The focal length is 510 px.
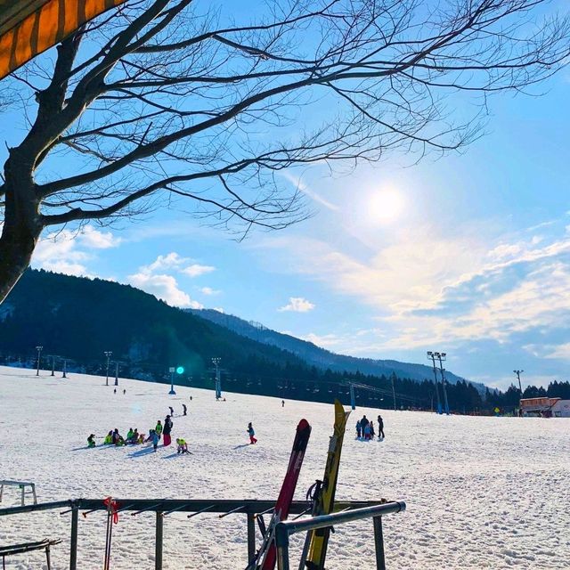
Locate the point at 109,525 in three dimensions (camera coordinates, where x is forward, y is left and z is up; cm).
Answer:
(520, 178, -245)

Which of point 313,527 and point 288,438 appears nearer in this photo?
point 313,527

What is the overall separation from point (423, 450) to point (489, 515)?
13025mm

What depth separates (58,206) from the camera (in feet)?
21.2

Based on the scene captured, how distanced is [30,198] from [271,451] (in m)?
19.8

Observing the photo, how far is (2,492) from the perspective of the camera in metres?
11.7

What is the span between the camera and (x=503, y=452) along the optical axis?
878 inches

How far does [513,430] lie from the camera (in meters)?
31.8

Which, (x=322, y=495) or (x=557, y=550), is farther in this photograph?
(x=557, y=550)

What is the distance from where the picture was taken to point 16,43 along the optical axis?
2.53 metres

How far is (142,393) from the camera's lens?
194ft

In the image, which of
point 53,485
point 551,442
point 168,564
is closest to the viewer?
point 168,564

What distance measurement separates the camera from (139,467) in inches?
709

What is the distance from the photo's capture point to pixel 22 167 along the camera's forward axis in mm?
4262

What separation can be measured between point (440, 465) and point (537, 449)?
7.76 m

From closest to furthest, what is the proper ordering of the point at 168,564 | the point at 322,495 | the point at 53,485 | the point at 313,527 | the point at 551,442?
the point at 313,527, the point at 322,495, the point at 168,564, the point at 53,485, the point at 551,442

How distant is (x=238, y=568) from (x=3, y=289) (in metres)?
5.17

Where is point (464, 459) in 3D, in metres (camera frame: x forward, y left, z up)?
(20.38, -7.17, -6.95)

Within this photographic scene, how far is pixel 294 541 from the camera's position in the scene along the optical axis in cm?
815

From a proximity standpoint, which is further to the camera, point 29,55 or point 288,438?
point 288,438

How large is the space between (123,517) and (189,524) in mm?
1475

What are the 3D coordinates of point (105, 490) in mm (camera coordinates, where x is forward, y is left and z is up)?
(13148, 4624, -5290)

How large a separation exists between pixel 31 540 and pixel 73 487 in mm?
5954
